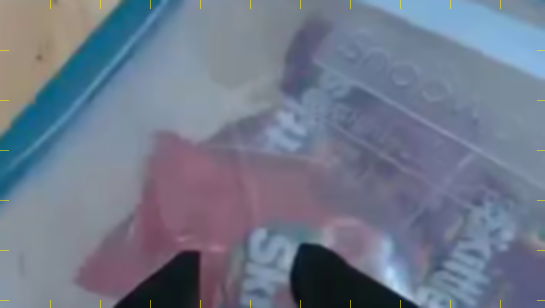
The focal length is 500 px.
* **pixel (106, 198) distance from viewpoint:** 7.3 in.
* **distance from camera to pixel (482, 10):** 8.1 in.
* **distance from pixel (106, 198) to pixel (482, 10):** 6.3 in.
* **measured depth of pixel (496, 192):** 6.9 in.
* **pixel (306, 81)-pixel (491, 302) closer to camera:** Pixel (491, 302).
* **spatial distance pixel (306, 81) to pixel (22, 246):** 4.9 in.
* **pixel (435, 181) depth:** 6.9 in.
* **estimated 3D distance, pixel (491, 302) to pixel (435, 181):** 1.6 in.
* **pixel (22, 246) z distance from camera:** 7.1 in.
